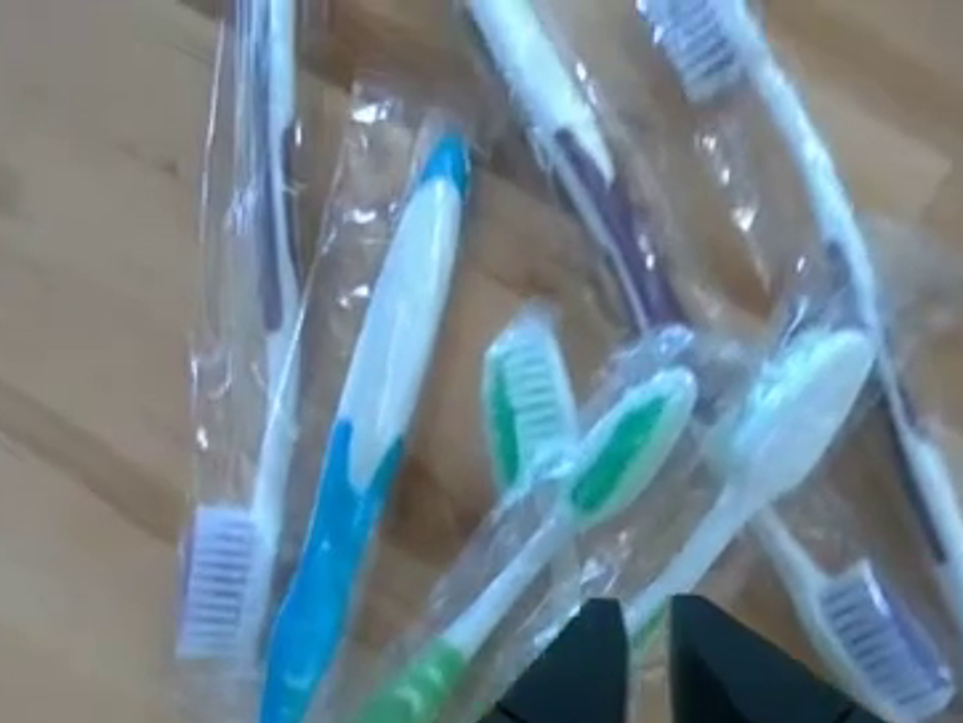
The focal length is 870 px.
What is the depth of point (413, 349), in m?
0.162
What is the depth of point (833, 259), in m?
0.156
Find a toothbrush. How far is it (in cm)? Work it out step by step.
Pixel: (408, 296)
Edges: (322, 466), (388, 486)
Size in pixels = √((388 − 322)² + (486 − 466)²) = 69 px
Actual size ≈ 1.3 cm
Distance from the camera = focal length × actual size / size in pixels = 870 × 1.3 / 69 = 16.4 cm
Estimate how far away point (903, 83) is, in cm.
15.8
